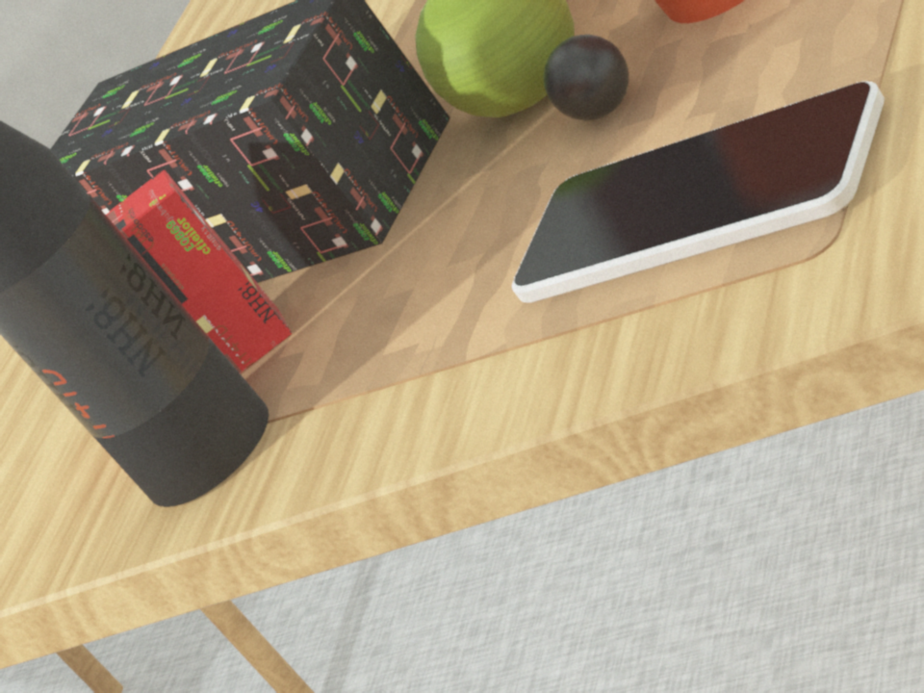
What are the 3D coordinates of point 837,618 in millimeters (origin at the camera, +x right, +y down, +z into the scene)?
(324, 235, 1895)

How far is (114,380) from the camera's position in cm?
82.9

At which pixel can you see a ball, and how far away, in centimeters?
(586,77), 88.0 centimeters

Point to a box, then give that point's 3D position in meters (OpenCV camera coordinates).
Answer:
(269, 133), at (-0.080, -0.088, 0.910)

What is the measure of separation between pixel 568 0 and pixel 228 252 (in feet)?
0.711

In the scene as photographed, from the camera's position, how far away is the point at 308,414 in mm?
861

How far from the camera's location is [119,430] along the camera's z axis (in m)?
0.842

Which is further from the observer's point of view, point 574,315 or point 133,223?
point 133,223

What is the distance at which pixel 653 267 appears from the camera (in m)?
0.787

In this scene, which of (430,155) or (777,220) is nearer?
(777,220)

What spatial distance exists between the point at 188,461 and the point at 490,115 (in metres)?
0.206

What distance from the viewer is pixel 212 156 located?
0.931 meters

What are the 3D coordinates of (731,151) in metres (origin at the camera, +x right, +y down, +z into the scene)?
(0.098, -0.071, 0.801)

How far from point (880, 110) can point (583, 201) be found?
4.83 inches

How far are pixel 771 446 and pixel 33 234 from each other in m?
1.418

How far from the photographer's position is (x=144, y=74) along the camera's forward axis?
1.017 m

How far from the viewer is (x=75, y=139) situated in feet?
3.299

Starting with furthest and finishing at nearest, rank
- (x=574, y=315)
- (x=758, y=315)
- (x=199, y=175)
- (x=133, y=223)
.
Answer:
(x=199, y=175), (x=133, y=223), (x=574, y=315), (x=758, y=315)

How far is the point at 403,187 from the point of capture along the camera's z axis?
37.52 inches
